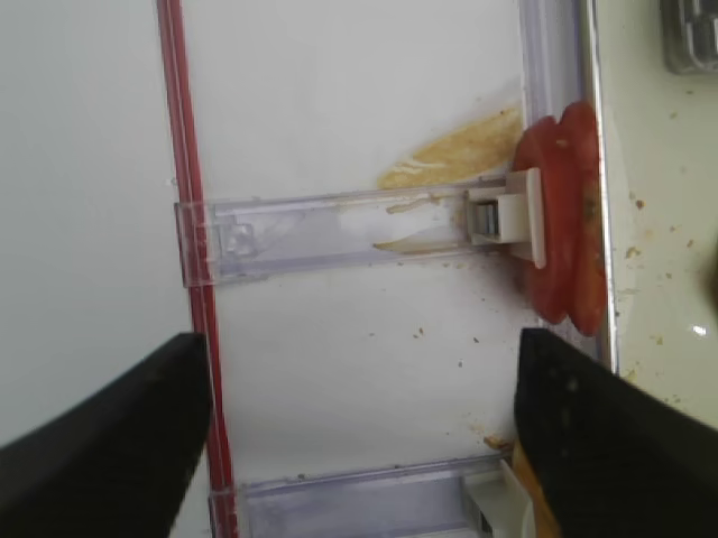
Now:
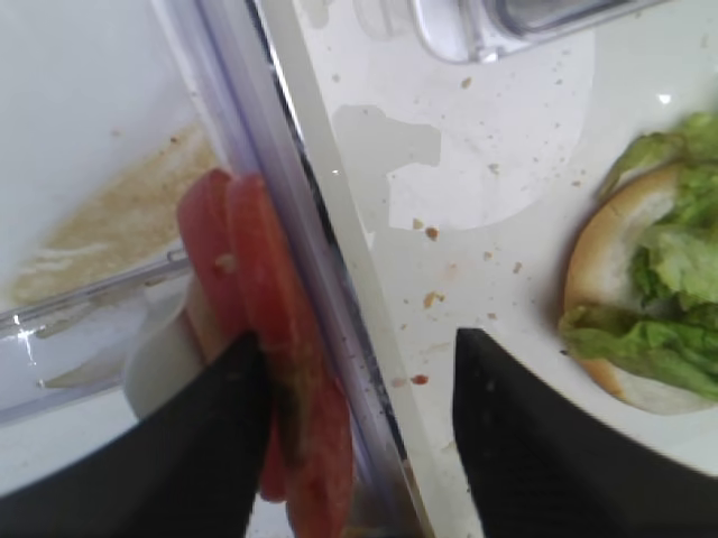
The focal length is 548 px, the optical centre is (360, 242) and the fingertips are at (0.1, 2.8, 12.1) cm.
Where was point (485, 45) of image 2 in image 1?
out of view
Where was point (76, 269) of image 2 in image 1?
[422, 176]
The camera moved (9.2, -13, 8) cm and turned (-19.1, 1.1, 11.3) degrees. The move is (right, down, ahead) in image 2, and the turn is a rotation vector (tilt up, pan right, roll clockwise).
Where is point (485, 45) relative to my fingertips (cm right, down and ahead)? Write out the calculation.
Match in image 1: out of view, so can't triangulate
Depth ≈ 10.5 cm
Right of the camera = (x - centre x) · depth / focal length = (485 - 360) · 10.5 / 548 = 2.4 cm
Down from the camera = (y - centre y) · depth / focal length = (45 - 242) · 10.5 / 548 = -3.8 cm
From the fingertips = (right, down, depth) - fingertips = (2.4, -3.8, 10.5) - (0.1, 2.8, 12.1) = (2.3, -6.6, -1.6) cm
Would the fingertips close on that exact spot? no
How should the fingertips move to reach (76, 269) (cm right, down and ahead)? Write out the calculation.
Match in image 1: (422, 176)
Lens distortion: small
Corrected for the turn = (422, 176) rotated by (19.1, -1.1, -11.3) degrees = (382, -35)
Disparity in x = 382 - 76 = 306 px
Pixels from centre = 382 - 360 = 22 px
Depth = (focal length · move right - pixels from centre · move ahead) / disparity = (548 · 9.2 - 22 · 8) / 306 = (5041.6 - 176) / 306 = 4865.6 / 306 = 15.9 cm
Right of the camera = (x - centre x) · depth / focal length = (76 - 360) · 15.9 / 548 = -8.2 cm
Down from the camera = (y - centre y) · depth / focal length = (269 - 242) · 15.9 / 548 = 0.8 cm
From the fingertips = (right, down, depth) - fingertips = (-8.2, 0.8, 15.9) - (0.1, 2.8, 12.1) = (-8.3, -2.0, 3.8) cm
Would the fingertips close on that exact spot? no
